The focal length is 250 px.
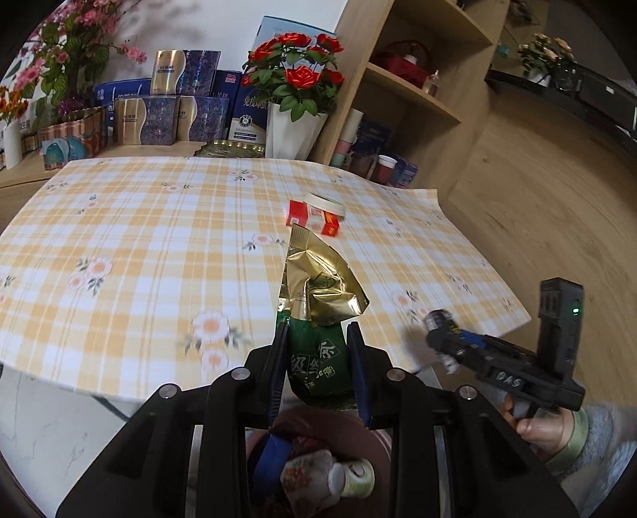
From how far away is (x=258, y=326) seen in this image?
0.818 feet

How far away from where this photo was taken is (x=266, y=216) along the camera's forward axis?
409 mm

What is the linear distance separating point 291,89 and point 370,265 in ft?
1.516

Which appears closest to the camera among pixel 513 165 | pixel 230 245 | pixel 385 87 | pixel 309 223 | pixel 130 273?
pixel 130 273

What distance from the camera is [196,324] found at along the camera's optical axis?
0.223 metres

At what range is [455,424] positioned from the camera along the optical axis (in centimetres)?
5.3

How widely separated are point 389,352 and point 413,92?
0.720 m

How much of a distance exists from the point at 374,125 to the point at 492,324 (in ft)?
2.800

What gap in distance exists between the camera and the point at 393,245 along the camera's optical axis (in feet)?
1.571

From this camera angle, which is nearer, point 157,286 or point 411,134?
point 157,286

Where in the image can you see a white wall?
(167, 24)

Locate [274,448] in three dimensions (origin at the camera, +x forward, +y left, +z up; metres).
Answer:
(0.324, 0.071, -0.307)

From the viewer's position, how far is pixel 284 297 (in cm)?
11.9

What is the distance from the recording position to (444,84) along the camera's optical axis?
26.22 inches

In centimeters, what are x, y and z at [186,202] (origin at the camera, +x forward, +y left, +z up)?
(36.9, 22.2, 10.7)

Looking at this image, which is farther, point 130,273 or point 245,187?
point 245,187

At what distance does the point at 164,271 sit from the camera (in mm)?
255

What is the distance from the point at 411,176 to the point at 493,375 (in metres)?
0.888
